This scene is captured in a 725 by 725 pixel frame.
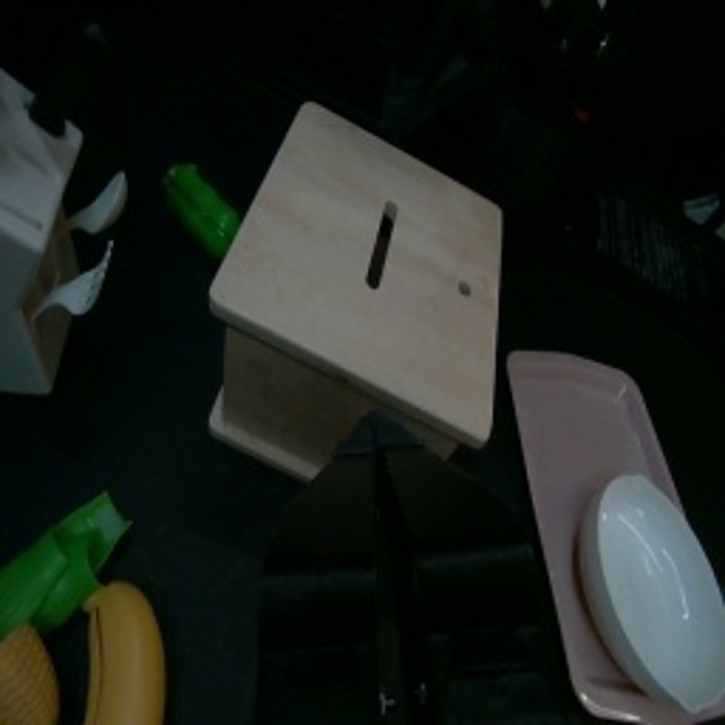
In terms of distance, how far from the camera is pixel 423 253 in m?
0.268

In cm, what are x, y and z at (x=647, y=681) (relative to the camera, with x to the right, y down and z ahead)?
(17.4, 14.5, 27.0)

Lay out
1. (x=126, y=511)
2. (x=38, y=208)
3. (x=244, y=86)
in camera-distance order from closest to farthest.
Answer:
1. (x=38, y=208)
2. (x=126, y=511)
3. (x=244, y=86)

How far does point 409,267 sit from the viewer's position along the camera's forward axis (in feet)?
0.851

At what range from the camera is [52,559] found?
22.4 centimetres

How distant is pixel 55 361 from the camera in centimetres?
27.8

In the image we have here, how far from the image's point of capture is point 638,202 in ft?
1.884

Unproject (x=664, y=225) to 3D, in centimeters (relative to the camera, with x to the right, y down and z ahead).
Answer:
(39.4, -13.9, 57.6)

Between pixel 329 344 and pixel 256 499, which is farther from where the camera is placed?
pixel 256 499

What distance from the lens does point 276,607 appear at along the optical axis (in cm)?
7.1

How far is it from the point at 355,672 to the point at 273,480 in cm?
23.5

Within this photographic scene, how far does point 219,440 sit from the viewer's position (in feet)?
0.982

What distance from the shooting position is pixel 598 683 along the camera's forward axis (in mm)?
285

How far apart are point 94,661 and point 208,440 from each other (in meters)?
0.113

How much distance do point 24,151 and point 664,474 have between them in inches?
18.98

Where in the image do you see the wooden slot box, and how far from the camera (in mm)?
(355, 270), 248 mm

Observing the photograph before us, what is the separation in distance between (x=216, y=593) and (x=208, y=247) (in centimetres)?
20.2

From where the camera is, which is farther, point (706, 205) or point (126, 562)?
point (706, 205)

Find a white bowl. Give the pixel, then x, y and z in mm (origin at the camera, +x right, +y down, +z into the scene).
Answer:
(658,576), at (214, 114, 319)

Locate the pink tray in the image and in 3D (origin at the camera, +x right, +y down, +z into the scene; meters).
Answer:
(564, 542), at (0.150, 0.098, 0.328)

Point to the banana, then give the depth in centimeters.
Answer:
[117, 661], 21.0 centimeters
